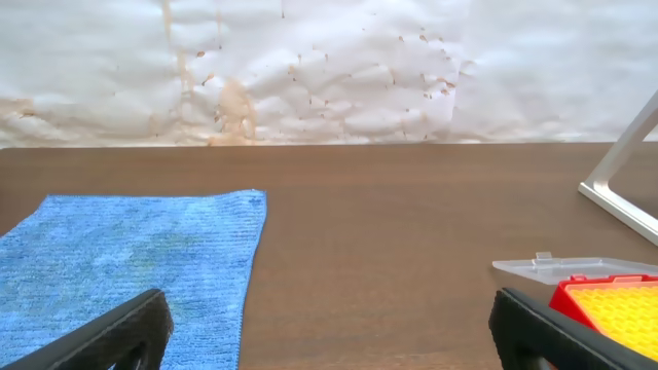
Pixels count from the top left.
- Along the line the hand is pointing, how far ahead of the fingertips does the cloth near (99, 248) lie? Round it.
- 0.21 meters
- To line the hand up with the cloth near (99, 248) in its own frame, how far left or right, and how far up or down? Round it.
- 0.26 meters left, 0.15 meters down
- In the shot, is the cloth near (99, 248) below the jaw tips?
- no
